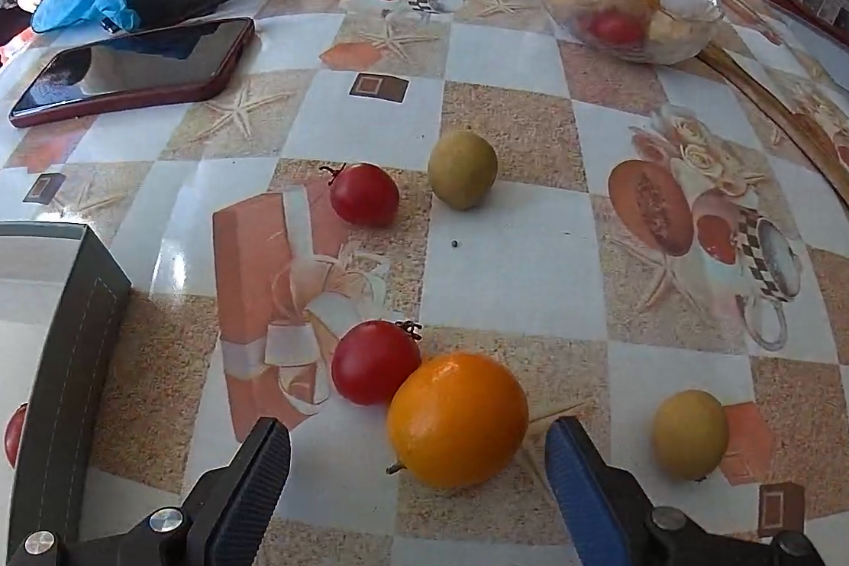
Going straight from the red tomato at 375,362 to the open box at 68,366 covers 9.4 cm.
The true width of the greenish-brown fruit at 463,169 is 2.5 cm.
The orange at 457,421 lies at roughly 10.4 cm from the camera.
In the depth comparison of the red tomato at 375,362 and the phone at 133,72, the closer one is the red tomato.
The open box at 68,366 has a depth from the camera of 11.1 cm.
